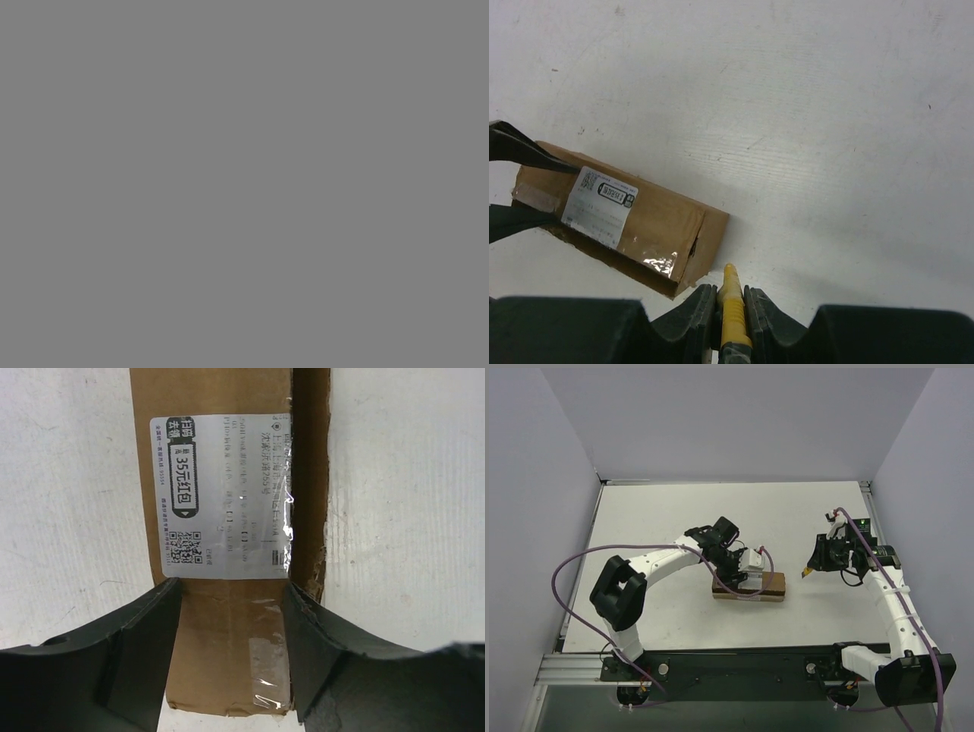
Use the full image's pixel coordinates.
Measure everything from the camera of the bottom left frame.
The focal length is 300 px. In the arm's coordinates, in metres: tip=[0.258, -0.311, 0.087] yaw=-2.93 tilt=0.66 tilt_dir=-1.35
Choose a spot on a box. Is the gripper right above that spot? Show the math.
Box: pixel (227, 656)
Spot straight below the gripper: (230, 587)
Offset right in the picture: about -0.001 m
Offset up in the picture: about -0.035 m
Picture right, in the arm's axes = (cos(yaw), sin(yaw)) = (cos(-2.93), sin(-2.93)) = (-0.978, -0.210)
Picture up, in the arm's axes = (-sin(yaw), cos(yaw)) = (0.210, -0.978)
Move = offset right * picture right + offset up * picture up = -0.001 * (-0.978, -0.210) + (-0.035) * (0.210, -0.978) = (-0.006, 0.034) m
New position = tip + move = (0.258, -0.311) + (-0.006, 0.034) = (0.252, -0.277) m
Distance to move = sqrt((-0.006)^2 + 0.034^2) = 0.035 m
Lined up (within 0.02 m)? 0.035 >= 0.02, so no
